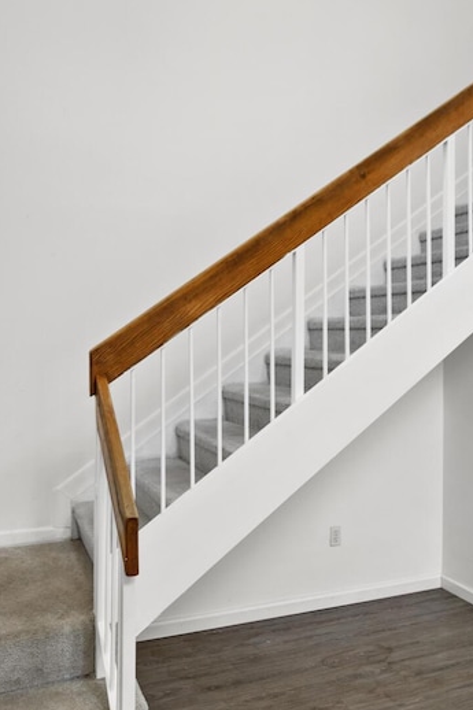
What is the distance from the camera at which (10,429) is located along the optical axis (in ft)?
10.3

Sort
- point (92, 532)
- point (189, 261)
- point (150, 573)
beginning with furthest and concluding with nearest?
point (189, 261)
point (92, 532)
point (150, 573)

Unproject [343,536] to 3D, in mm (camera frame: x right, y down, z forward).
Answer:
(550, 930, 3691)

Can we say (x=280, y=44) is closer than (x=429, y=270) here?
No

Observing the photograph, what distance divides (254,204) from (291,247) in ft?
4.17

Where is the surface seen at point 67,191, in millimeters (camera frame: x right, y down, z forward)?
(-757, -738, 3182)

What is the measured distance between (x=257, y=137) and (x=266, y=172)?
0.58ft

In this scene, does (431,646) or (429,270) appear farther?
(431,646)

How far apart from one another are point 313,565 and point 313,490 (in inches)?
15.3

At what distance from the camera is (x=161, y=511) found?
2273 mm

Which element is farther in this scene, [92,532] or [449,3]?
[449,3]

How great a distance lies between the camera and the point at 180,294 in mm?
2128

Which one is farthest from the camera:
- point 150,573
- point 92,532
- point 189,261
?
point 189,261

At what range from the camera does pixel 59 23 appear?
10.3 feet

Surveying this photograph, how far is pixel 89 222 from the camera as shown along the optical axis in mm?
3219

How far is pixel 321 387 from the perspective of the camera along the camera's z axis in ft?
8.07

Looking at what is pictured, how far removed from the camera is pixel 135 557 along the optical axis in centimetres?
178

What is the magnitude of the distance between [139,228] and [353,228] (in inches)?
45.5

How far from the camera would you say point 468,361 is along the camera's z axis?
12.3 ft

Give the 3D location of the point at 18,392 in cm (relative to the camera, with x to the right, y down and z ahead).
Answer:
(-95, 16, 313)

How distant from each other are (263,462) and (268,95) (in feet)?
6.66

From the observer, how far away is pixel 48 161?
3149 millimetres

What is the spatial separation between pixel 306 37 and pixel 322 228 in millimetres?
1769
